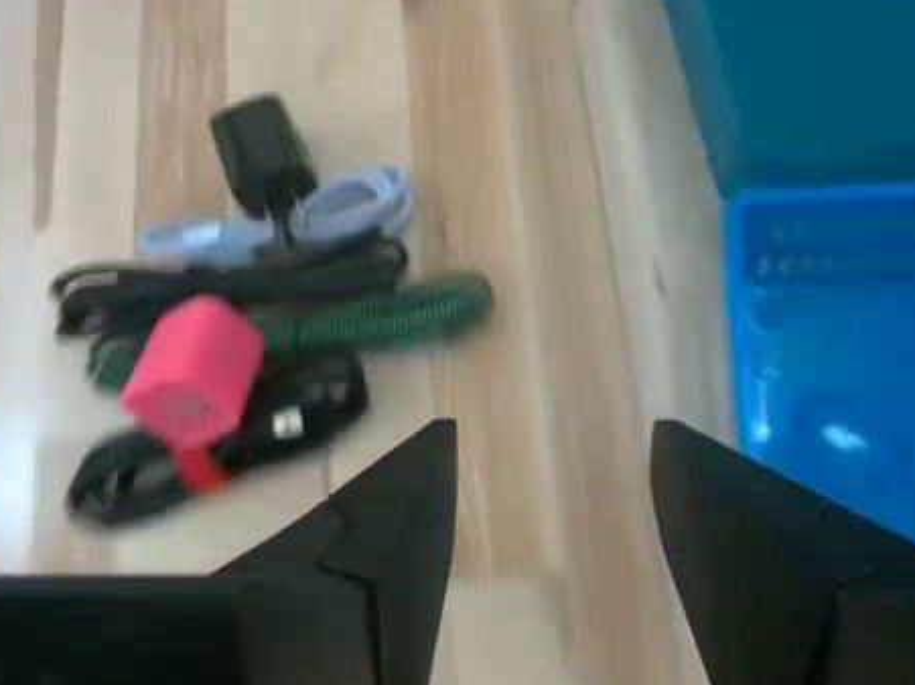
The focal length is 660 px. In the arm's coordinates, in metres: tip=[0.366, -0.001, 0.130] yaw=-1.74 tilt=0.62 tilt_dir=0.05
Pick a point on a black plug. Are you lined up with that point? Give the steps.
Black plug: pixel (258, 148)
Where the gripper would land if lowered vertically: (582, 474)
Gap right in the picture: about -0.124 m
Gap up in the picture: about 0.126 m
Picture right, in the arm's axes = (cos(yaw), sin(yaw)) = (cos(-1.74), sin(-1.74)) = (-0.168, -0.986)
Picture up, in the arm's axes = (-sin(yaw), cos(yaw)) = (0.986, -0.168)
Move = gap right * picture right + gap up * picture up = -0.124 * (-0.168, -0.986) + 0.126 * (0.986, -0.168) = (0.145, 0.101) m
Goal = tip + move = (0.366, -0.001) + (0.145, 0.101) = (0.511, 0.100) m
Distance to move = sqrt(0.145^2 + 0.101^2) = 0.177 m
Lined up (within 0.02 m)? 0.177 >= 0.02, so no
